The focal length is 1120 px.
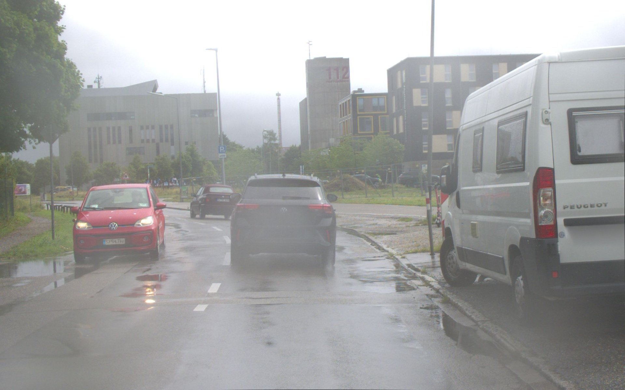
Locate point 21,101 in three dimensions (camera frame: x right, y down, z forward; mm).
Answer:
(-9131, -2823, 35212)

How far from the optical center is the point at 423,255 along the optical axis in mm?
19613

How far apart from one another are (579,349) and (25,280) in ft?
34.2

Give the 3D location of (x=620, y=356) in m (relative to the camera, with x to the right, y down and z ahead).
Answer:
(2.47, 1.31, 8.88)

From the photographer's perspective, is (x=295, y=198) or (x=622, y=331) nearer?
(x=622, y=331)

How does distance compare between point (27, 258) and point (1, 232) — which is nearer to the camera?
point (27, 258)

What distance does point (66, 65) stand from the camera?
1341 inches

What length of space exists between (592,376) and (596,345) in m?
1.37

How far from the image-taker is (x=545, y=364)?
894 centimetres

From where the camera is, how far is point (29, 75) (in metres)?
35.5

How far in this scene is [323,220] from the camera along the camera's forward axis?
58.3 feet

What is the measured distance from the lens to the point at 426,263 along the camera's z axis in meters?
17.2

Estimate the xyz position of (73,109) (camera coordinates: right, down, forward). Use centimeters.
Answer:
(-739, -254, 3472)

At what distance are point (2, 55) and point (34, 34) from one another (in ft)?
5.50

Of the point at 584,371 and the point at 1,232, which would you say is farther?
the point at 1,232

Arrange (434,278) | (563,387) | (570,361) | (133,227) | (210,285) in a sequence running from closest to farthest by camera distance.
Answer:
(563,387), (570,361), (210,285), (434,278), (133,227)

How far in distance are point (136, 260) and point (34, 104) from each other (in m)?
13.7

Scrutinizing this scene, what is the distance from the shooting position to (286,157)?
696 inches

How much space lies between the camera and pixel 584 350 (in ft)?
30.0

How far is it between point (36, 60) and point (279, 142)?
1773 cm

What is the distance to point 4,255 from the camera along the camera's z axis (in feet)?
78.3

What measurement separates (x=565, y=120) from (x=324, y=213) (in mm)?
8560

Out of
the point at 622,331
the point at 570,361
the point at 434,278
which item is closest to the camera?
the point at 570,361
